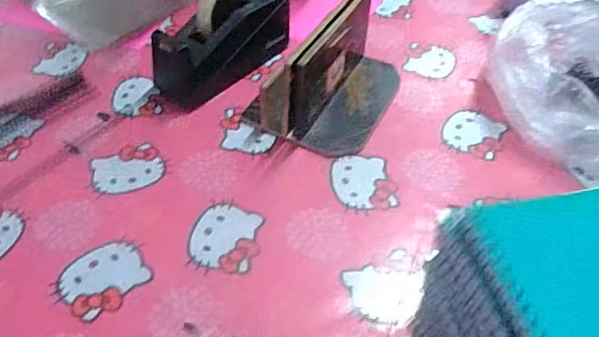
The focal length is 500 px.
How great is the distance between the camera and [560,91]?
22.91 inches

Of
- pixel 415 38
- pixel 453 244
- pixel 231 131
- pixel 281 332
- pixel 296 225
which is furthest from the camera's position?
pixel 415 38

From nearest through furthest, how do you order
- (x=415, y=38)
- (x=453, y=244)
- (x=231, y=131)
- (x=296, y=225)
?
(x=453, y=244) → (x=296, y=225) → (x=231, y=131) → (x=415, y=38)

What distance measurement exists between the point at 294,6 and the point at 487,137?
385 mm

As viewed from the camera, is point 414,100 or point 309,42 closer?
point 309,42

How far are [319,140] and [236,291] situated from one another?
21.8cm

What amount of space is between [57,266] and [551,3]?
2.202 feet

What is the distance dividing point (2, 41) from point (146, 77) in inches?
10.48

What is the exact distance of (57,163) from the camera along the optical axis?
587 mm

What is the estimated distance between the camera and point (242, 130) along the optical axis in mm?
639

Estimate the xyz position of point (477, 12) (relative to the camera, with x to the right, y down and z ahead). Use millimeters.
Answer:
(294, -259, 837)

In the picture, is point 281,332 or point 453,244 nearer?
point 453,244

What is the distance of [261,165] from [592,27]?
46.2 cm

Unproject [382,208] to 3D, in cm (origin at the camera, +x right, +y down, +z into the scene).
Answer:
(9.1, 4.4, 56.4)

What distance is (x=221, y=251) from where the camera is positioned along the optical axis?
0.521 meters

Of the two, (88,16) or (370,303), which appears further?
(88,16)

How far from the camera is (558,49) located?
66.0 cm

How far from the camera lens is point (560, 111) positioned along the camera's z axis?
1.919 ft

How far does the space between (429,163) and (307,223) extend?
172 millimetres

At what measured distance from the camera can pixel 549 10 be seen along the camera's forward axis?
66.1 centimetres

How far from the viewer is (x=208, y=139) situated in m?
0.626

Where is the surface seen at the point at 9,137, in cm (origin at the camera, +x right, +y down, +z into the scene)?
(-36.8, -4.0, 62.1)

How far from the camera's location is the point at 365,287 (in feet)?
1.643
